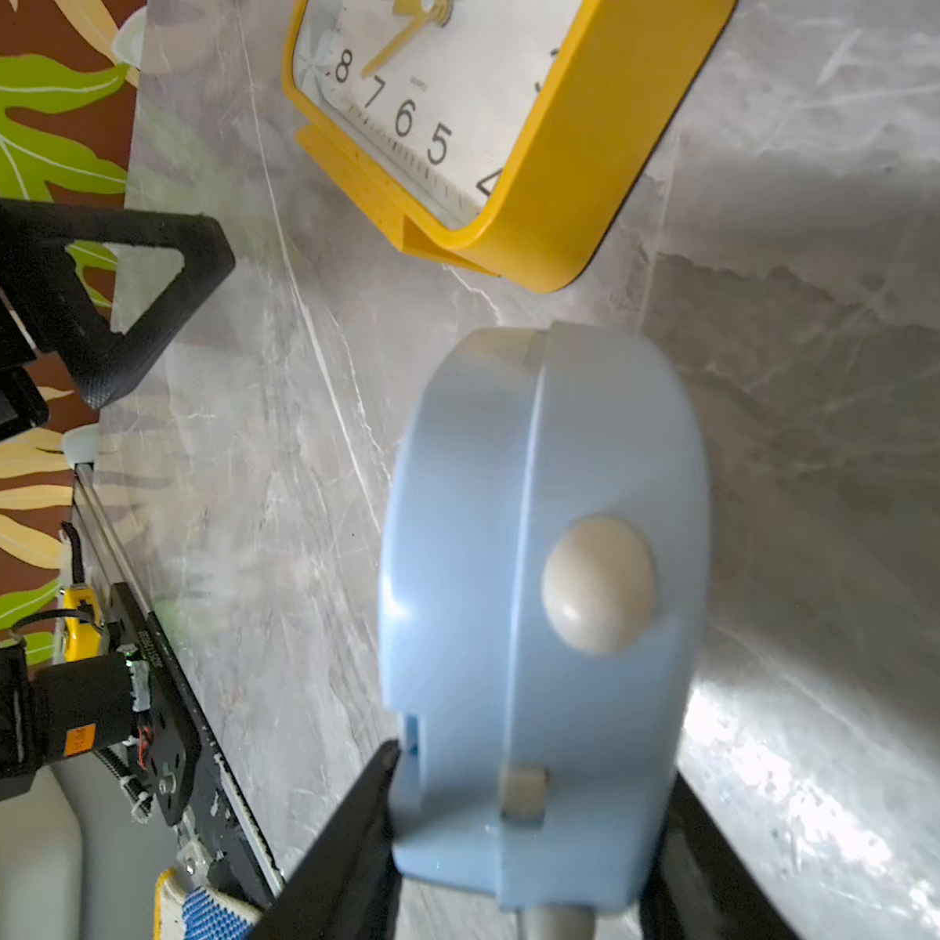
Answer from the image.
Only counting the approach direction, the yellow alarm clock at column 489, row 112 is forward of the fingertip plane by 114 mm.
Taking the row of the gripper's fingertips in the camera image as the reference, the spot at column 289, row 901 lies below it.
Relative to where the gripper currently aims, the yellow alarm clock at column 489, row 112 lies 9 mm left and 105 mm up.
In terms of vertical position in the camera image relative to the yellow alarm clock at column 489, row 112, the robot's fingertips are further down.
